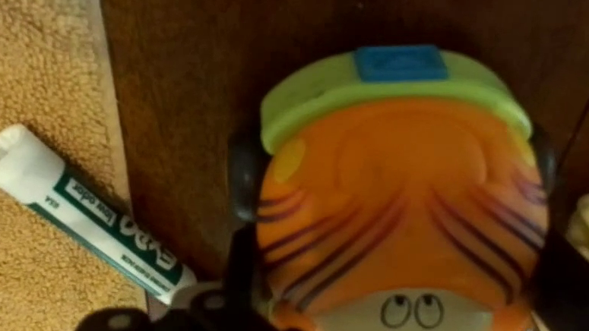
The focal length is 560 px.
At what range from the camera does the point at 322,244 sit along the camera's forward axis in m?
0.128

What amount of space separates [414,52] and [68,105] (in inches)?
3.98

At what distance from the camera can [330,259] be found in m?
0.129

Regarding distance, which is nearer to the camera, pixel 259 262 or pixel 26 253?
pixel 259 262

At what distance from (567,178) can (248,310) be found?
14.0 cm

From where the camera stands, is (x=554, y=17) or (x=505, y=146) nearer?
(x=505, y=146)

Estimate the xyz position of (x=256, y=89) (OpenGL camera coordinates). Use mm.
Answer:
(-11, 23, -165)

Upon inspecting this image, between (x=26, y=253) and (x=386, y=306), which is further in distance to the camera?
(x=26, y=253)

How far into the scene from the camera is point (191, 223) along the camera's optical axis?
205 millimetres

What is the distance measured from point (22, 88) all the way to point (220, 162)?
0.063 metres

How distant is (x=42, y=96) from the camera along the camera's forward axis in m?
0.164

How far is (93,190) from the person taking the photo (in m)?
0.185

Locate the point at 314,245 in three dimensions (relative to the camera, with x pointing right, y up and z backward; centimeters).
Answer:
(0.5, -1.9, -12.9)

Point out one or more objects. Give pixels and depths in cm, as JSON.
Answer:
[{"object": "marker", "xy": [106, 220], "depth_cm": 18.5}]

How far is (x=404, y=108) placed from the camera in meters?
0.129

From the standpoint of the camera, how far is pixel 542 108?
0.582 ft

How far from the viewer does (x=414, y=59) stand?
0.137 metres

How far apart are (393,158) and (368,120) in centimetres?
1.1
